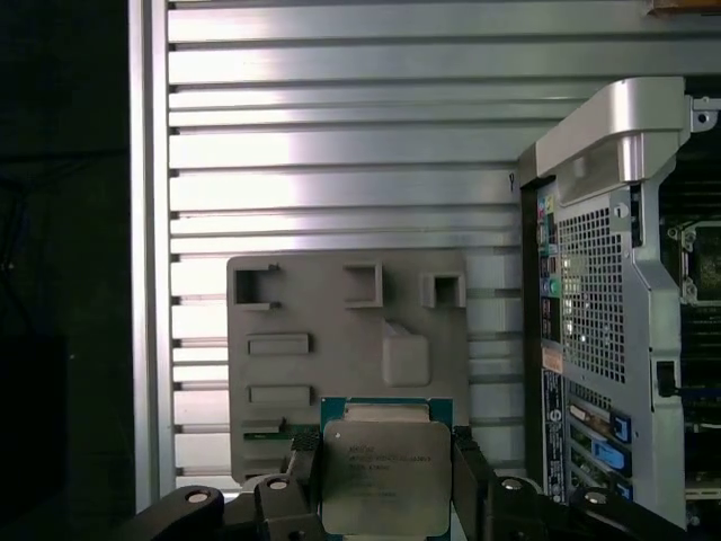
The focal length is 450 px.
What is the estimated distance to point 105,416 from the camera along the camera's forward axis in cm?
124.6

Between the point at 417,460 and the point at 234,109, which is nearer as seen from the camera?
the point at 417,460

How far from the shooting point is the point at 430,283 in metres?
0.369

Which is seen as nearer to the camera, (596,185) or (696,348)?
(596,185)

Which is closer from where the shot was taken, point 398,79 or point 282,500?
point 282,500

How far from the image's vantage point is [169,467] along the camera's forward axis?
413 mm

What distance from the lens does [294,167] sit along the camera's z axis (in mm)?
419

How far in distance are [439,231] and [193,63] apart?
28.2cm

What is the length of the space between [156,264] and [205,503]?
357 millimetres

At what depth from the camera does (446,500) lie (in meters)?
0.147

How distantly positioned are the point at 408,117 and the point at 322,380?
0.256 meters

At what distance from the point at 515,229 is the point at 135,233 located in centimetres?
35.4

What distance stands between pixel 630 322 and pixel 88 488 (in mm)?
1460

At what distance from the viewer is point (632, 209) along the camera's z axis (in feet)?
0.858

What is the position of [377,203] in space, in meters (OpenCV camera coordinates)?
(0.018, -0.067, 0.418)

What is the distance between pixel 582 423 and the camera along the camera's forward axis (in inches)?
14.10

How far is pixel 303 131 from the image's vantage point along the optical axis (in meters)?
0.419

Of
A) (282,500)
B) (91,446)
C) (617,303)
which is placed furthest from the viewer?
(91,446)

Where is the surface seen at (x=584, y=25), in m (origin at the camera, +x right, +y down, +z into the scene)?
(0.214, -0.237, 0.419)

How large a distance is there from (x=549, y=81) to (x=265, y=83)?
0.268 m

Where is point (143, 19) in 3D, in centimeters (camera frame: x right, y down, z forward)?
(-20.4, -24.3, 42.0)

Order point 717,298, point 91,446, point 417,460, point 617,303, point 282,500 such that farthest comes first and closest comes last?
point 91,446
point 717,298
point 617,303
point 417,460
point 282,500

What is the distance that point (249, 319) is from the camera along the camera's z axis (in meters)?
0.409
